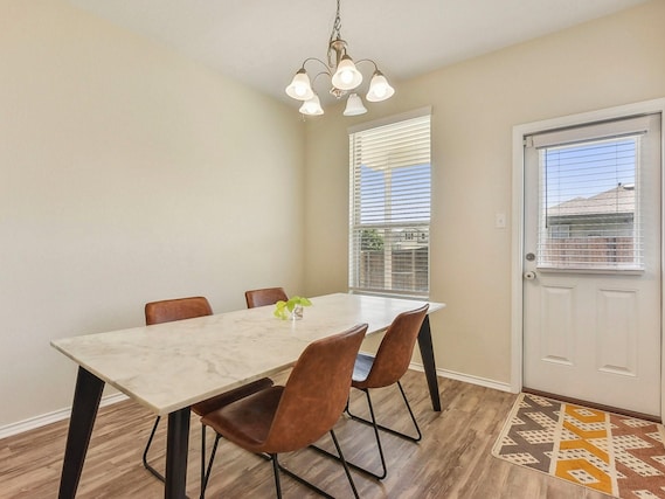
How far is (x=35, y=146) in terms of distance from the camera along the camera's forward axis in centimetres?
215

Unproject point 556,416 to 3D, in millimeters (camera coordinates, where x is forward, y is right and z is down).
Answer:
(2462, 1462, 1092)

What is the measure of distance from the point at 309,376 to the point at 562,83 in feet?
8.96

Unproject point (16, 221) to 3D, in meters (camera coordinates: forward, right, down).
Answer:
(2.08, -1.86, -0.17)

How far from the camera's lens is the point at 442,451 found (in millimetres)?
2036

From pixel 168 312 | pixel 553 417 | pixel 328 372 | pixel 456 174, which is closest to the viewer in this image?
pixel 328 372

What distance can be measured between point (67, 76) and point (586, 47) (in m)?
3.44

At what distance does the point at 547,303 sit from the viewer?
9.06ft

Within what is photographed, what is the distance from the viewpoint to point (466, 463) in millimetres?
1940

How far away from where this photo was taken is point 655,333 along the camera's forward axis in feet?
7.88

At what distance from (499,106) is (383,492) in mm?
2740

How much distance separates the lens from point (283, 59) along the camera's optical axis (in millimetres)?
2971

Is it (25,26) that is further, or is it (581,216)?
(581,216)

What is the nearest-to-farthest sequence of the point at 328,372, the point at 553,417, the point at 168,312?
the point at 328,372
the point at 168,312
the point at 553,417

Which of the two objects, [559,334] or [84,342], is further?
[559,334]

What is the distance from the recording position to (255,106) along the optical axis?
3.51 meters

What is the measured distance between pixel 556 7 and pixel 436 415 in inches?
108

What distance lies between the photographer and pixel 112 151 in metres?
2.49

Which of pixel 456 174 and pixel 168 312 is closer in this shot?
pixel 168 312

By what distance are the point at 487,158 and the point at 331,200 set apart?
1568 mm

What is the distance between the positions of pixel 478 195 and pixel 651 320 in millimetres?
1354

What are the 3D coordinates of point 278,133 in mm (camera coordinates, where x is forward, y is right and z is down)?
(3768, -561, -1196)

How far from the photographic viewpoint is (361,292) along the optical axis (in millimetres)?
3692
